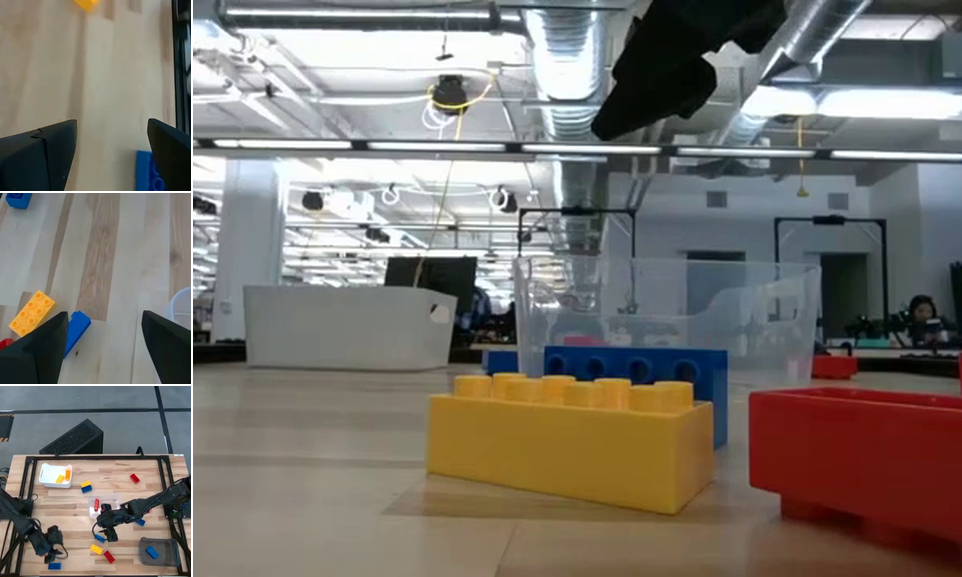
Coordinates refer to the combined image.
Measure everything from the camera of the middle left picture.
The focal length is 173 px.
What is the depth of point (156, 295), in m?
0.256
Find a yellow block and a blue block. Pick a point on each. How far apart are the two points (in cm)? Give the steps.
Yellow block: at (31, 314), depth ≈ 23.4 cm
Blue block: at (77, 326), depth ≈ 21.5 cm
Offset across the image ≈ 6.5 cm
Depth offset = 23.4 − 21.5 = 1.9 cm
Distance = √(offset across the image² + depth offset²) = √(6.5² + 1.9²) = 6.8 cm
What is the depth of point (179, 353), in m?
0.069
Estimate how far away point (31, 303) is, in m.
0.239
